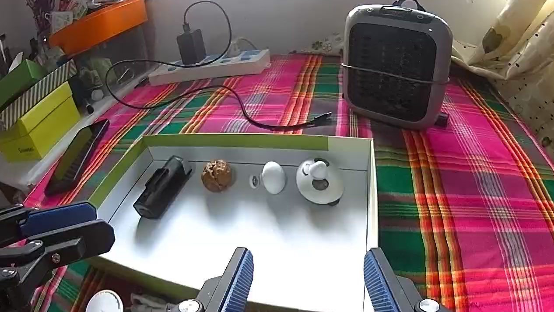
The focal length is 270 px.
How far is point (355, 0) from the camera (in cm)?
45.4
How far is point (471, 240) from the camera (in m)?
0.180
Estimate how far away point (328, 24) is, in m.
0.496
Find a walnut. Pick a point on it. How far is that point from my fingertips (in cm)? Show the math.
Where the fingertips would meet: pixel (307, 260), depth ≈ 12.9 cm
Walnut: pixel (216, 175), depth ≈ 21.7 cm
Ahead = object depth − fingertip depth = 21.7 − 12.9 = 8.8 cm
Right of the fingertips ≈ -7.5 cm
Down from the fingertips ≈ -4.5 cm
Total distance = √(ahead² + right² + down²) = √(8.8² + (-7.5)² + (-4.5)²) = 12.4 cm
